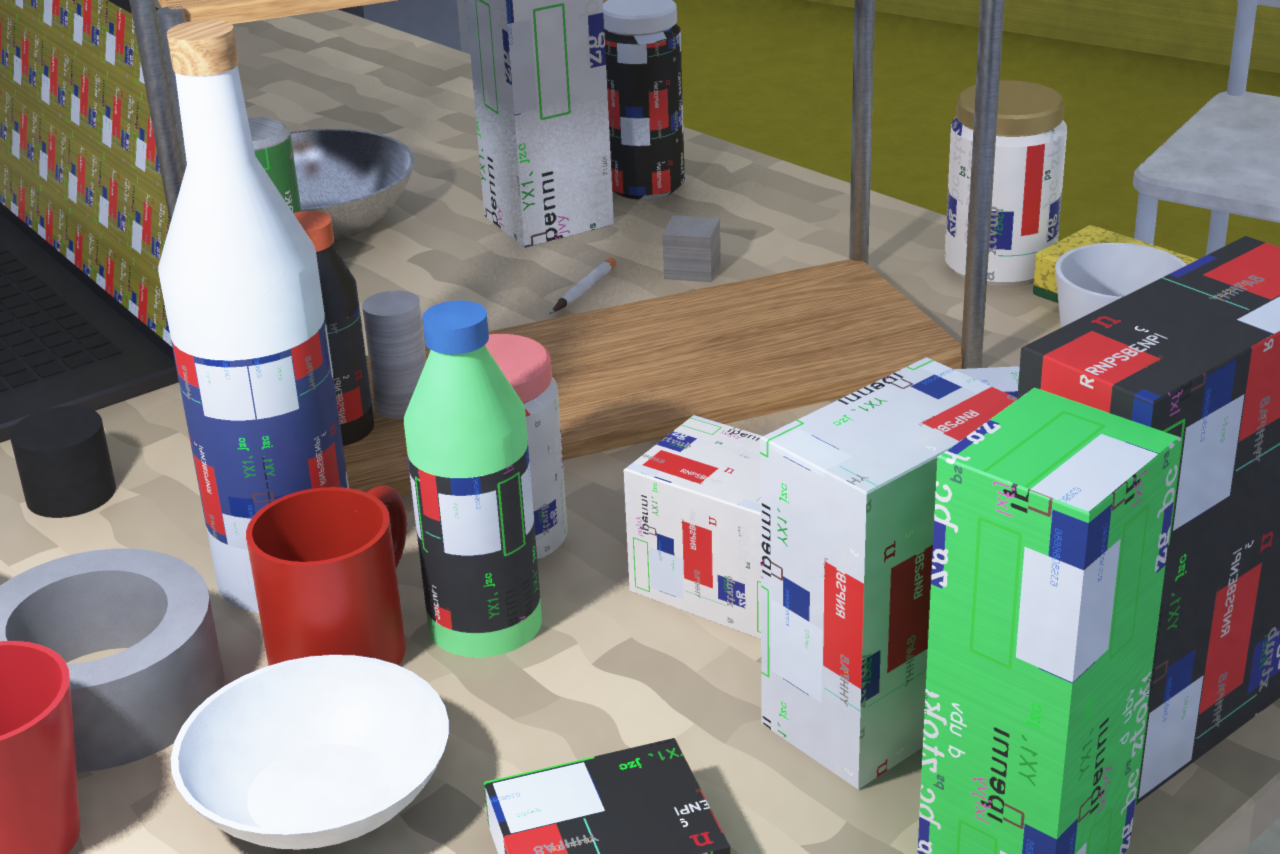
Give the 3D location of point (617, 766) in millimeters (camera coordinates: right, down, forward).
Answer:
(-10, 149, 803)

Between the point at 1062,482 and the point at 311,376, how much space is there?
1.323 feet

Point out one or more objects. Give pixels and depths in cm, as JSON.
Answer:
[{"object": "cylinder", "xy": [394, 349], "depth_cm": 108.5}, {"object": "mug", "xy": [333, 589], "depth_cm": 86.5}]

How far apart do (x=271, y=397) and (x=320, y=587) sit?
0.100 m

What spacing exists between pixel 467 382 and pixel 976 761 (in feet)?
0.958

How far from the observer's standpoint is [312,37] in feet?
5.876

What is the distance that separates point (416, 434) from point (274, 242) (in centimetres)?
11.4

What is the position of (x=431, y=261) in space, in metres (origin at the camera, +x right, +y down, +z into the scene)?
(-0.151, -0.120, 1.329)

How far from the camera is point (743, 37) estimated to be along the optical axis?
4679 mm

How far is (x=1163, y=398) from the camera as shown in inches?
27.21

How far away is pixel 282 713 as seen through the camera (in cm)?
86.1

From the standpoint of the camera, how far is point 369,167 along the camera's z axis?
1424 millimetres

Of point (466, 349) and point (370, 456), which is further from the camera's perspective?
point (370, 456)

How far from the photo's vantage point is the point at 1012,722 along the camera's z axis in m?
0.706

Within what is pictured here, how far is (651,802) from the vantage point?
0.782m

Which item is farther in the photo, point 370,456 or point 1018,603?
point 370,456

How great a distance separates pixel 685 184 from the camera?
1435 mm

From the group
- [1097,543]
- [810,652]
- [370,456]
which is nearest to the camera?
[1097,543]
